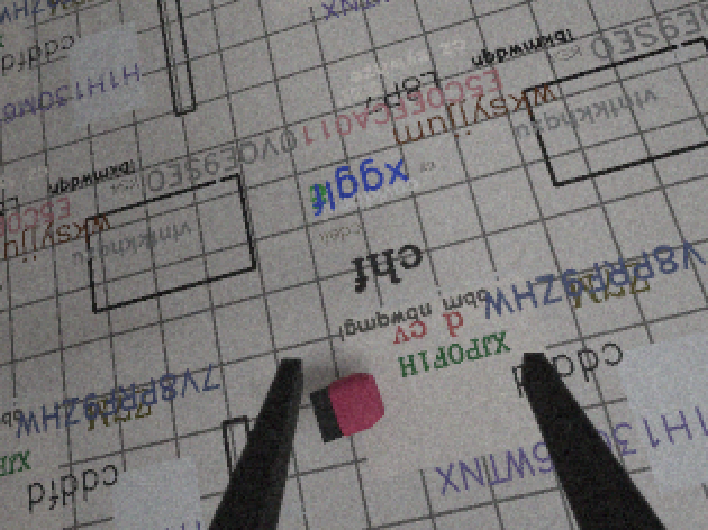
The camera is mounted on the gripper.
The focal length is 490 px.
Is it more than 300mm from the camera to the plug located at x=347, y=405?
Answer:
nope
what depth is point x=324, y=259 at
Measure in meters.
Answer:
~0.240m
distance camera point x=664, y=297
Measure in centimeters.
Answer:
~20.4cm
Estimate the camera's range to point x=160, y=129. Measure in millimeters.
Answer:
~267mm
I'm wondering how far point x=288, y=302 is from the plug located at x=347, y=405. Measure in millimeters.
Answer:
~57mm
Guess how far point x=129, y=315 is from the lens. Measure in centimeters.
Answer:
~26.0cm
